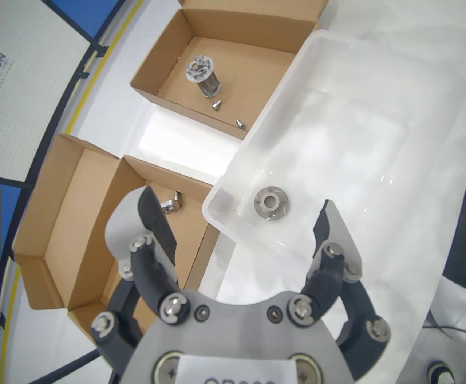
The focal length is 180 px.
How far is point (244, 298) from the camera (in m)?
0.273
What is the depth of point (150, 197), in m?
0.107
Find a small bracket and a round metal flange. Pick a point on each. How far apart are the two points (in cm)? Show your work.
Small bracket: at (170, 205), depth ≈ 32.2 cm
Round metal flange: at (271, 202), depth ≈ 27.0 cm
Difference in the image plane ≈ 17.4 cm
Depth difference = 32.2 − 27.0 = 5.2 cm
Total distance = √(difference in the image plane² + depth difference²) = √(17.4² + 5.2²) = 18.2 cm
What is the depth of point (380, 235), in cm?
23.5
